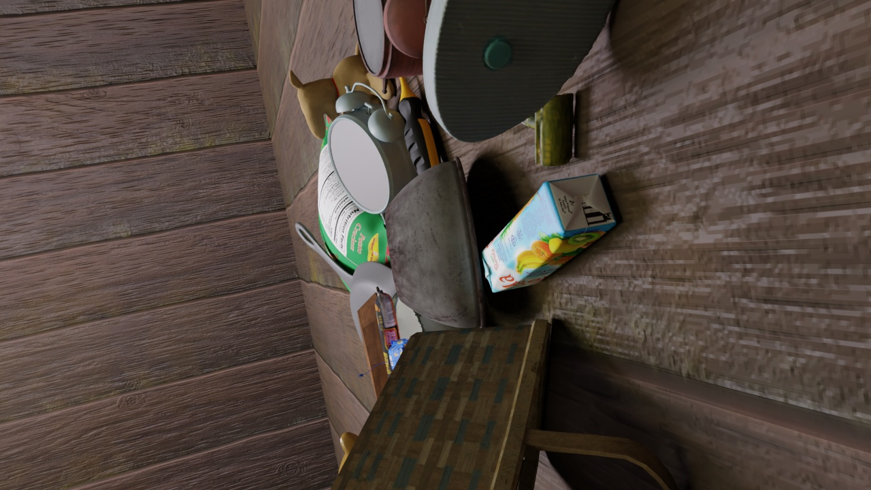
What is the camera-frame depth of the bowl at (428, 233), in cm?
52.2
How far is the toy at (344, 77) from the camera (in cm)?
77.2
